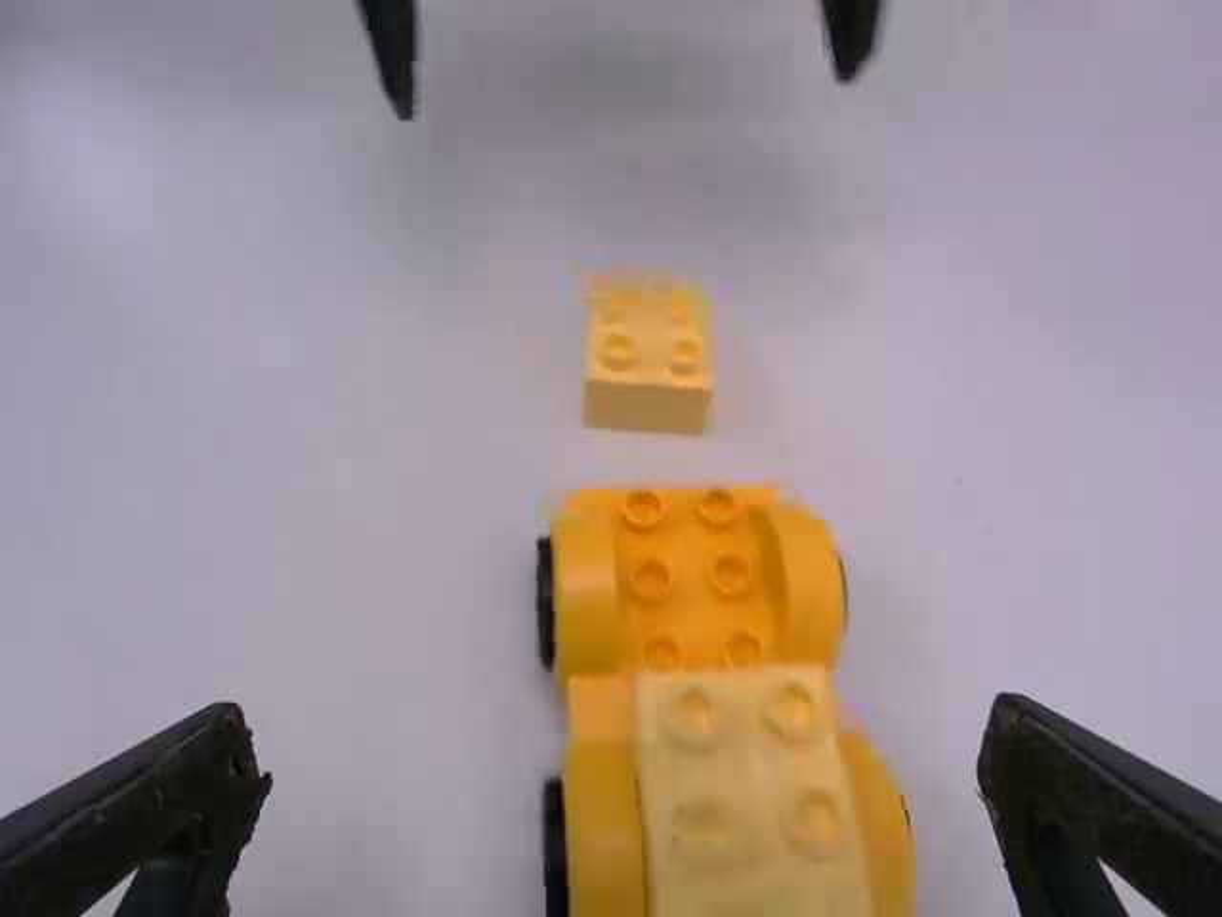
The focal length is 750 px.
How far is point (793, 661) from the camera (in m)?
0.145
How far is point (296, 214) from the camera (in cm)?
23.4
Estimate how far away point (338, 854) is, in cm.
13.8
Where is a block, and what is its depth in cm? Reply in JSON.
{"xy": [652, 329], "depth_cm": 19.1}
